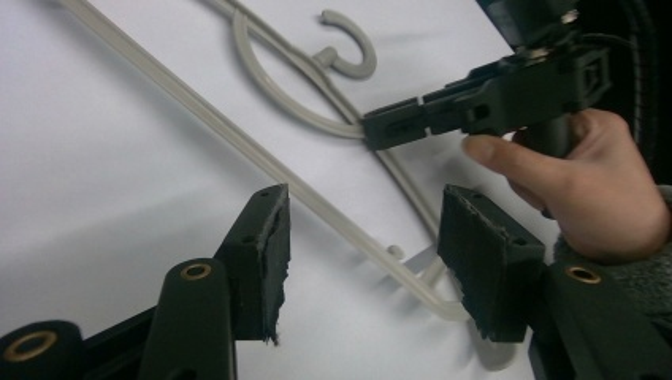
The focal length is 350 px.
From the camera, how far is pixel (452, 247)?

95 millimetres

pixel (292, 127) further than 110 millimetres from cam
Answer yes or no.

yes

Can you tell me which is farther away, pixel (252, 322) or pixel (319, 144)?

pixel (319, 144)

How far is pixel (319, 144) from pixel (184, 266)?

166 millimetres

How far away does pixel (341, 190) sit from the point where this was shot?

222 millimetres

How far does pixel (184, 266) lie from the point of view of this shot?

69 millimetres

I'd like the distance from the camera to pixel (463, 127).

192 millimetres

